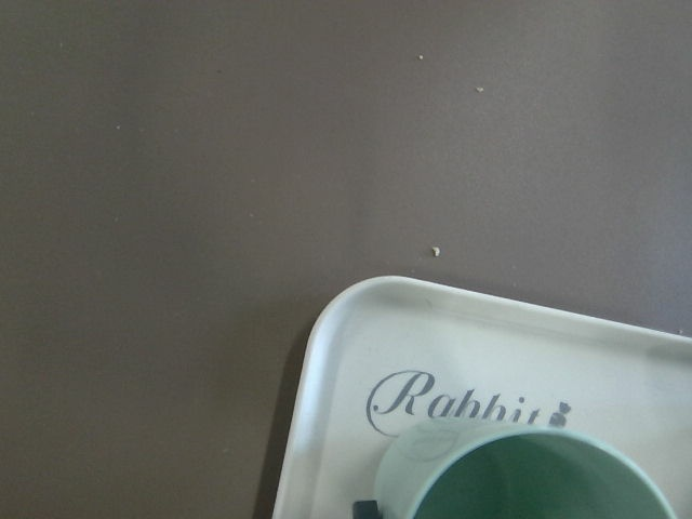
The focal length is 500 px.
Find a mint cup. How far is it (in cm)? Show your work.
Position in the image: (469, 469)
Edges: (378, 468), (639, 468)
Span in the image = 639 − 378 = 261 px
True span ≈ 9.8 cm
Distance from the camera = focal length × true span ÷ span in the image = 500 × 9.8 ÷ 261 = 18.8 cm
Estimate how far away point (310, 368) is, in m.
0.199
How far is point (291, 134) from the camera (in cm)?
22.0
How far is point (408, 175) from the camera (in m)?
0.225
